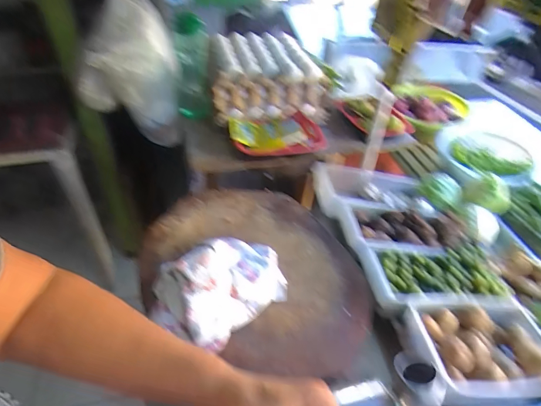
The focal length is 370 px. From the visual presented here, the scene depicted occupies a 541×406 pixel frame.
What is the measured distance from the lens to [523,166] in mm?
1025

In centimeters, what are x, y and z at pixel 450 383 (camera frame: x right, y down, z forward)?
(26.2, 26.2, 53.8)

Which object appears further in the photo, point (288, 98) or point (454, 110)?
point (454, 110)

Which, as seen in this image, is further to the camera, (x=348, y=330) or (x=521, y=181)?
(x=521, y=181)

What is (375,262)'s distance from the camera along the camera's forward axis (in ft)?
2.29

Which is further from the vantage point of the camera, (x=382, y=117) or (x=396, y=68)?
(x=382, y=117)

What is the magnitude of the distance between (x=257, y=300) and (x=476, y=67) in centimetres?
135.1

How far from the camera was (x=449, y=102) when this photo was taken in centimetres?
121.5

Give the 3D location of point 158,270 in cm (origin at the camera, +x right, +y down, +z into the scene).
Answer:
(-20.2, 12.2, 66.7)

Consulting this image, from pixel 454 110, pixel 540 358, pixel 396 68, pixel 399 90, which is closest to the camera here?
pixel 540 358

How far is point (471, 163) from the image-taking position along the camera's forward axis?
3.405ft

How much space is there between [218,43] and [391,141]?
1.755 ft

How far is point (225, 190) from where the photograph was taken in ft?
2.84

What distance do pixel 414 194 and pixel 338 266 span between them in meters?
0.36

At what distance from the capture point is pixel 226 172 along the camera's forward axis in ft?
2.90

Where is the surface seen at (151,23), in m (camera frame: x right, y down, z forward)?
(-0.314, -0.473, 0.977)

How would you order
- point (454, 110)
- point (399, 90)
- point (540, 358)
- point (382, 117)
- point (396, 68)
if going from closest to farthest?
point (540, 358) < point (396, 68) < point (382, 117) < point (454, 110) < point (399, 90)

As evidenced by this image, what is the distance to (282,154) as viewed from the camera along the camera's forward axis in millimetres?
877

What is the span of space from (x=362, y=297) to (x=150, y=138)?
758 mm

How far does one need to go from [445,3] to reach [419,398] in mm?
598

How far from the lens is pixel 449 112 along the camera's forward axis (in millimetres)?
1210

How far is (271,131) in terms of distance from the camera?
0.91 metres

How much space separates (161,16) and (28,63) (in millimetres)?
568
